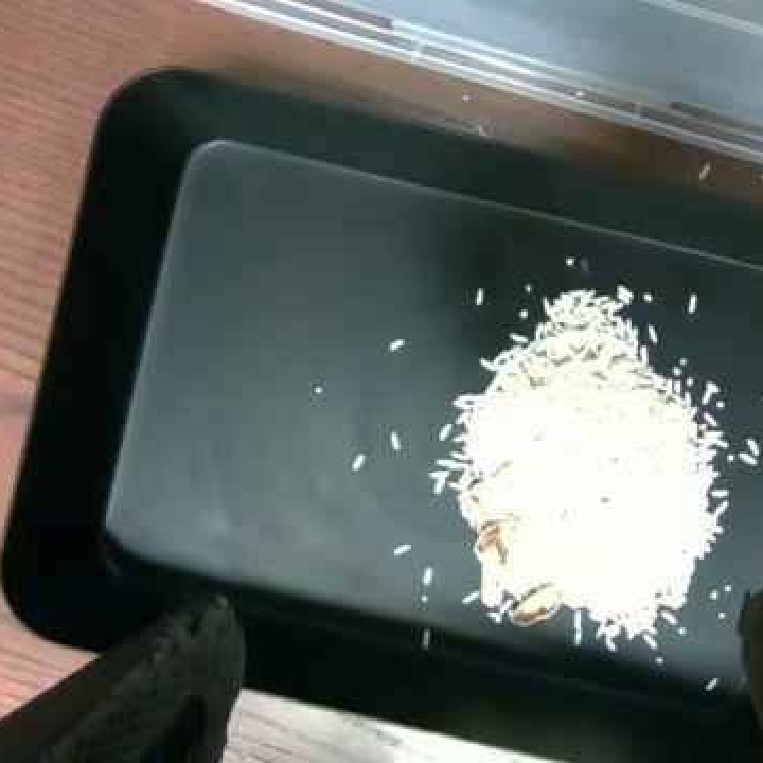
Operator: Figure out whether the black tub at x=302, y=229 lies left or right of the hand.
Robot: left
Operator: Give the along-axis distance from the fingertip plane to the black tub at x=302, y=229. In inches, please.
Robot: about 7.1 inches
